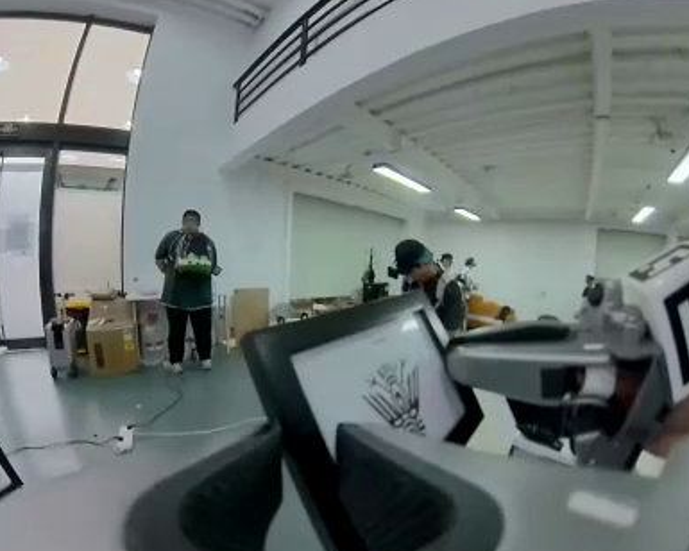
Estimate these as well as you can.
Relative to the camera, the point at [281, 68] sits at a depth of two hundred sixty-three centimetres.
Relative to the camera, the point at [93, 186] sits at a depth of two hundred forty-five centimetres.
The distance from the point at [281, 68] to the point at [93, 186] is two hundred seventy-one centimetres.
